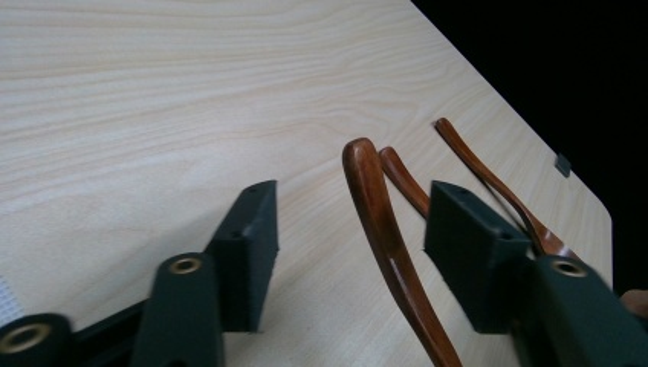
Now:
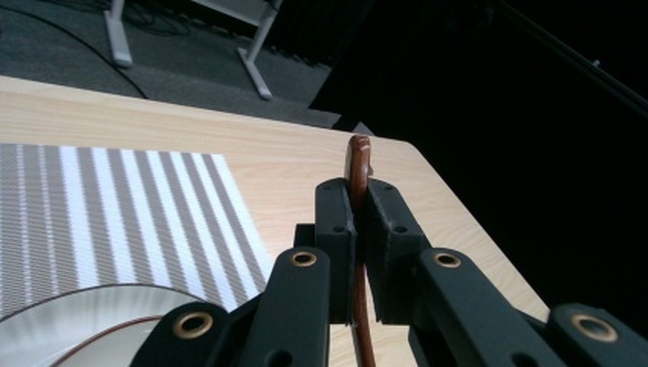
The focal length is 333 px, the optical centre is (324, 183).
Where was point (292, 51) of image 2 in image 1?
out of view
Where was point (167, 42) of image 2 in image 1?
out of view
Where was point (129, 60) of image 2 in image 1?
out of view
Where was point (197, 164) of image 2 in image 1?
out of view
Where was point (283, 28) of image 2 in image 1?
out of view
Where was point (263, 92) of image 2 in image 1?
out of view
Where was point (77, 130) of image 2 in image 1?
out of view
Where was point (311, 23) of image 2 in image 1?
out of view
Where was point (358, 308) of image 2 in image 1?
on the gripper
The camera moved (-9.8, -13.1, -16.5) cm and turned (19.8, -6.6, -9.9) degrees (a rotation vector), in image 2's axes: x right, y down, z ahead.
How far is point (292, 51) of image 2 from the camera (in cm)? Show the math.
Same point in image 1: out of view, so can't triangulate
Estimated depth ≈ 260.6 cm
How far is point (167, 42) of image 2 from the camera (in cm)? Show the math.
Same point in image 1: out of view, so can't triangulate
Estimated depth ≈ 180.0 cm
